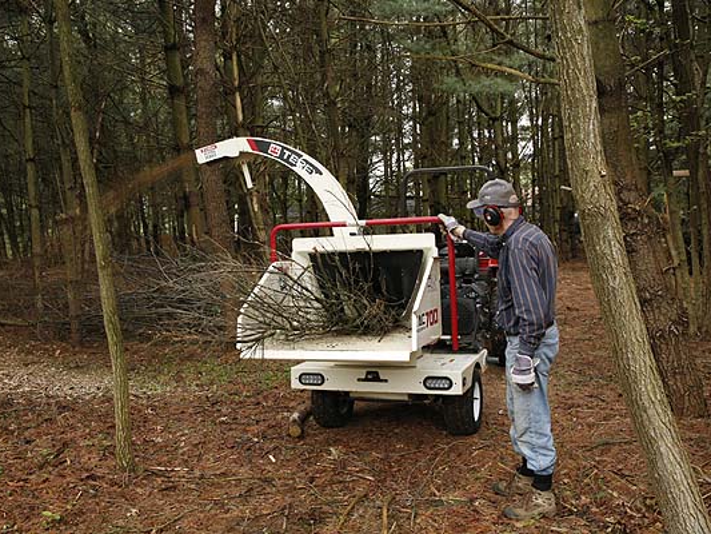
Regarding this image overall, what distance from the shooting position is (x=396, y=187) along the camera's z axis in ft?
73.7

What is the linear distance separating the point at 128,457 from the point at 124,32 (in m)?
11.1

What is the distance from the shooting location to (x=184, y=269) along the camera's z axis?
562 centimetres

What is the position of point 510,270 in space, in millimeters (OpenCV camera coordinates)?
(959, 21, 4062)

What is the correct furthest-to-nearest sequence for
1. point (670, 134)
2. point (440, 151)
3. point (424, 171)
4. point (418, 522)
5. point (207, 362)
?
point (440, 151)
point (670, 134)
point (207, 362)
point (424, 171)
point (418, 522)

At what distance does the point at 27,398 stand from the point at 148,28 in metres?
8.03

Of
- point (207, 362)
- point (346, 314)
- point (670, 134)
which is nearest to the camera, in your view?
point (346, 314)

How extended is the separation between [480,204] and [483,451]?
1901 mm

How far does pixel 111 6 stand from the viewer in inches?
462

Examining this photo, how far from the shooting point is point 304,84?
13945 mm

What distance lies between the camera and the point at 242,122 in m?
10.0

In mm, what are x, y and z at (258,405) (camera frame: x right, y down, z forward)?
(-977, 1386, 6615)

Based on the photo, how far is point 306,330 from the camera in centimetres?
508

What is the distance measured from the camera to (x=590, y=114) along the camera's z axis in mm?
2943

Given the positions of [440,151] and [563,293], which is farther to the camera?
[440,151]

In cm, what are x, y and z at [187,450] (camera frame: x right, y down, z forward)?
(-136, 149, 535)

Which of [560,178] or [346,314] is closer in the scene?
[346,314]

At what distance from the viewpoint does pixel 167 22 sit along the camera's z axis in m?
10.4

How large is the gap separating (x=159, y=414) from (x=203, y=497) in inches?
87.2

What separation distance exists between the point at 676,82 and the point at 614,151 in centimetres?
413

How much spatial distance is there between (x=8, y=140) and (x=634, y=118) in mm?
15002

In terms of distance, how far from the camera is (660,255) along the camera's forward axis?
5.27 m
